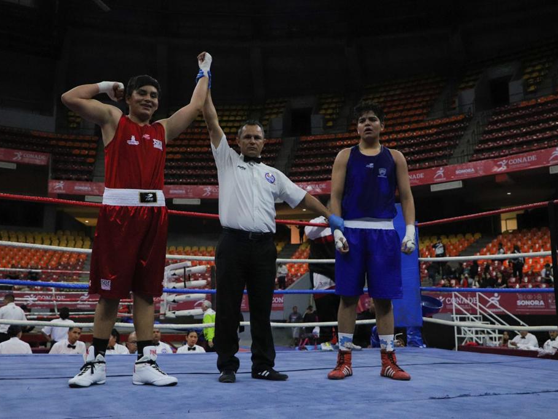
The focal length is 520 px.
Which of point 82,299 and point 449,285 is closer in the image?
point 82,299

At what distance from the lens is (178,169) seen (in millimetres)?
16734

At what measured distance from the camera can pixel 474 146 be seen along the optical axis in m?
14.5

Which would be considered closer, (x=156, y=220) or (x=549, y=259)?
(x=156, y=220)

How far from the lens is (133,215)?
2.10m

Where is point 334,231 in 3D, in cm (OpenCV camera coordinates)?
(26, 10, 244)

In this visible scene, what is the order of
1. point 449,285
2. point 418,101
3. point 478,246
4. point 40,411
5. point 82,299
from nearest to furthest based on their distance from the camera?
point 40,411 < point 82,299 < point 449,285 < point 478,246 < point 418,101

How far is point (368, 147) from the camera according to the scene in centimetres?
259

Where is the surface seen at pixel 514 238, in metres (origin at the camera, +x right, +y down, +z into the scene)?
(5.87, 0.73, 13.02)

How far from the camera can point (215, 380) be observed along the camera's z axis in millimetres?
2212

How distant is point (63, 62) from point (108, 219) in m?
16.6

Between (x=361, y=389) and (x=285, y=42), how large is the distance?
16.7 meters

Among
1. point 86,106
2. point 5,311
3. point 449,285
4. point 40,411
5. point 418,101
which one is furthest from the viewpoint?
point 418,101

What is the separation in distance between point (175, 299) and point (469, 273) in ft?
23.3

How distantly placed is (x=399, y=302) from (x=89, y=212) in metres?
14.7

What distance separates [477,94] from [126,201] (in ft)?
52.5

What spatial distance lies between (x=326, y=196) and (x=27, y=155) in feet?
29.3

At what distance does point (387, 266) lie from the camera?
2.46 metres

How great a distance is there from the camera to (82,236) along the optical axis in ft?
53.0

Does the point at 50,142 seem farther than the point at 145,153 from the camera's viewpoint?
Yes

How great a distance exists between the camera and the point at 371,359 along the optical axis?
3.04 metres

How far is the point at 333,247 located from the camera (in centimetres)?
401

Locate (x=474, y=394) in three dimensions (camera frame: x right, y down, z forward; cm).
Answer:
(70, 66, 186)
